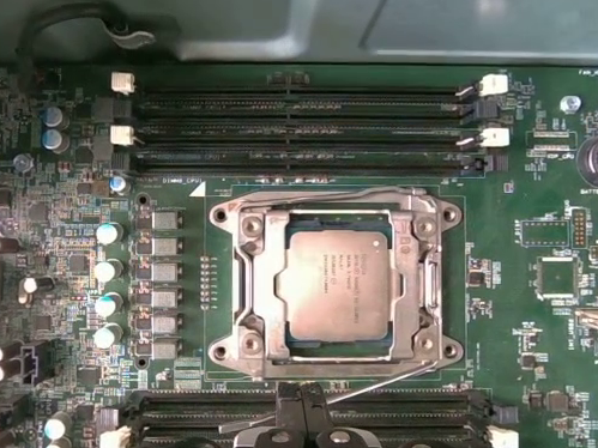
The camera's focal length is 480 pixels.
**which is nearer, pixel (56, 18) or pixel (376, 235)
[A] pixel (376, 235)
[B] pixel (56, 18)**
B

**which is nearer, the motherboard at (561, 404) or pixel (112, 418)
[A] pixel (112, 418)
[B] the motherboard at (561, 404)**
A

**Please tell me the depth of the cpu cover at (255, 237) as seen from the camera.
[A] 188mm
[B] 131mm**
A

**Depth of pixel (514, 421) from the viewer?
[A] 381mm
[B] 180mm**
B

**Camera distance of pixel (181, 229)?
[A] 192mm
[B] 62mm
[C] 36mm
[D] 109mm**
A

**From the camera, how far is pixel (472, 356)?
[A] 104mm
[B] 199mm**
B

